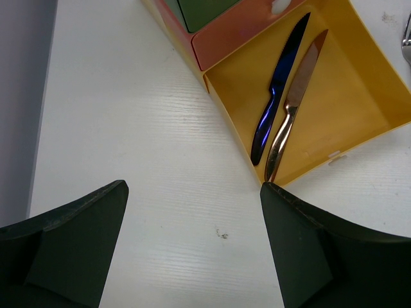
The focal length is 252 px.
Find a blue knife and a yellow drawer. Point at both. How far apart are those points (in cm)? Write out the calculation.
Blue knife: pixel (273, 102), depth: about 33.0 cm
Yellow drawer: pixel (359, 84), depth: about 32.1 cm
Offset across the image: about 11.3 cm
Depth offset = 33.0 - 32.1 = 0.9 cm
Distance = sqrt(offset across the image^2 + depth offset^2) = sqrt(11.3^2 + 0.9^2) = 11.3 cm
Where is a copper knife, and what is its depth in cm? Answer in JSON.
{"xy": [293, 108], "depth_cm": 32.6}
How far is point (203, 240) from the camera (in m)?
0.329
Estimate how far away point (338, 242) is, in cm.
6.6
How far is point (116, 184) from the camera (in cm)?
13.7
